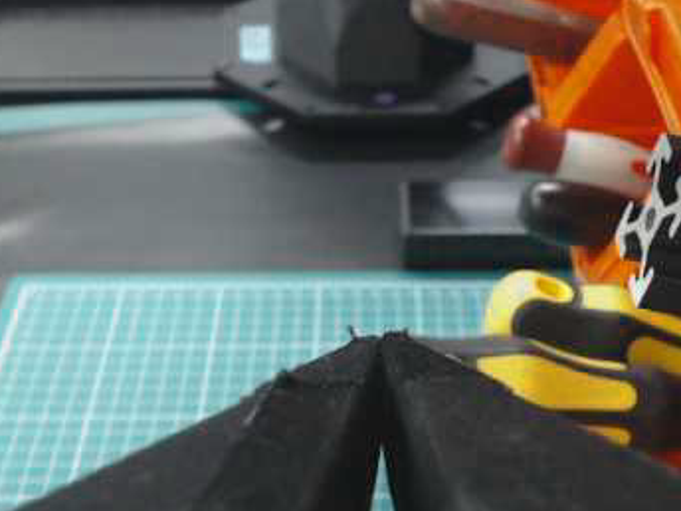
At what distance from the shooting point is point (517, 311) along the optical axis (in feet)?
1.02

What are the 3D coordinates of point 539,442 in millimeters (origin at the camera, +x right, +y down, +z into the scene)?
(15, 14, 98)

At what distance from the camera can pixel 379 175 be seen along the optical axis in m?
0.67

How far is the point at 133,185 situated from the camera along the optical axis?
668 millimetres

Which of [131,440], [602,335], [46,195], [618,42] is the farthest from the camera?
[46,195]

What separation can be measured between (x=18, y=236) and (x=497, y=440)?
0.56 meters

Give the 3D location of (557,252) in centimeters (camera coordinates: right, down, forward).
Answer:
(10.1, -0.1, 59.9)

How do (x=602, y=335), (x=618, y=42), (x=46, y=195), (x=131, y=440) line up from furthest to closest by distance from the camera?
(x=46, y=195), (x=131, y=440), (x=618, y=42), (x=602, y=335)

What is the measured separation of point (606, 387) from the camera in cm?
29.4

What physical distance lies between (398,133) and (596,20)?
229 mm

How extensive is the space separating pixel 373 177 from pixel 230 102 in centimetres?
11.5

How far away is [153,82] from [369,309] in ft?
0.81

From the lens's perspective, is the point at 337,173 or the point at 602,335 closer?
the point at 602,335

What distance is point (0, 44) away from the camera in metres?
0.81

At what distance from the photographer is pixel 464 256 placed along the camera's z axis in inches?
23.63

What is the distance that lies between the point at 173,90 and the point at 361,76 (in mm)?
115

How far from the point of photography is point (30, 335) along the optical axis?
573 millimetres

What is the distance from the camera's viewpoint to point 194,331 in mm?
571

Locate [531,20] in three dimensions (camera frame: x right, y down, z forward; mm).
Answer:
(69, -84, 469)

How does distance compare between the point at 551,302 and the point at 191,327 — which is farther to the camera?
the point at 191,327

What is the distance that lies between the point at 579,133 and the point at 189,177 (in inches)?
12.46

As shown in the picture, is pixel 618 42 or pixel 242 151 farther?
pixel 242 151

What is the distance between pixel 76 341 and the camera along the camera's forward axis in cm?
56.9
